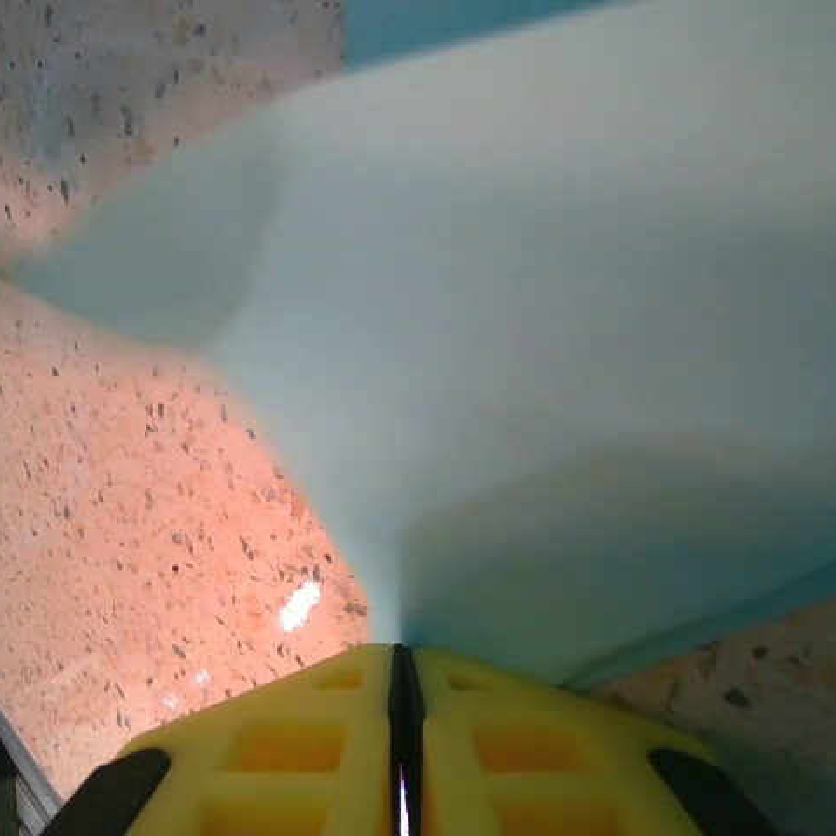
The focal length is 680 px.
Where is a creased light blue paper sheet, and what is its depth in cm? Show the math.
Location: (575, 300)
Endpoints: (459, 50), (624, 667)
Apparent size = √((624 - 459)² + (667 - 50)²) = 639 px
Real size ≈ 6.6 cm
Depth = focal length × real size / apparent size = 680 × 6.6 / 639 = 7.0 cm
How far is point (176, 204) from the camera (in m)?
0.105
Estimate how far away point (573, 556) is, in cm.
7.2
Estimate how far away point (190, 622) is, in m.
0.133
